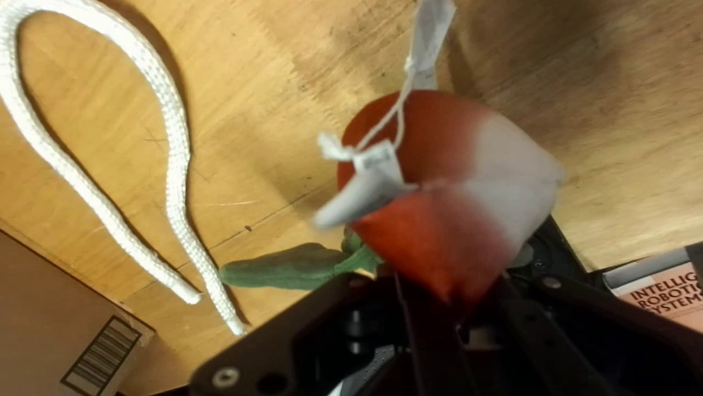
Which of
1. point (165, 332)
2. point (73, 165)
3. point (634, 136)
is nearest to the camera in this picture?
point (634, 136)

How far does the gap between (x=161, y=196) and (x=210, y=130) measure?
3.41 inches

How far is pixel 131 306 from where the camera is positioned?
0.435 metres

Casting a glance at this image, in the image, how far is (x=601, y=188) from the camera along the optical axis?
231 millimetres

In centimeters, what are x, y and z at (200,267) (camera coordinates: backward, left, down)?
(-34.2, 13.0, 5.7)

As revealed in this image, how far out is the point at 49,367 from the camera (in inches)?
14.66

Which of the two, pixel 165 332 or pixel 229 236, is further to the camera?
pixel 165 332

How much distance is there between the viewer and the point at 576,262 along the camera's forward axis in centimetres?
26.1

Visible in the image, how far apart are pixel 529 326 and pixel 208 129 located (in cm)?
23.3

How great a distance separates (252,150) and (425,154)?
0.183m

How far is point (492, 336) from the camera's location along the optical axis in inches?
4.25

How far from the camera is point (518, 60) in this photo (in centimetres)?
19.9

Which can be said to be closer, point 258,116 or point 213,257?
point 258,116

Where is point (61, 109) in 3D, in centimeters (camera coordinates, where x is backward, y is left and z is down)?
(-28.4, 20.6, -6.4)

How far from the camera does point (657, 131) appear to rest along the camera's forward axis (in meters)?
0.205

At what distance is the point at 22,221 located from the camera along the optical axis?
1.247 ft

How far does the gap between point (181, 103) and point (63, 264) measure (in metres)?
0.281

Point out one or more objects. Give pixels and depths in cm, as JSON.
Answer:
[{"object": "red ball", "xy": [439, 193], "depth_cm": 10.4}]
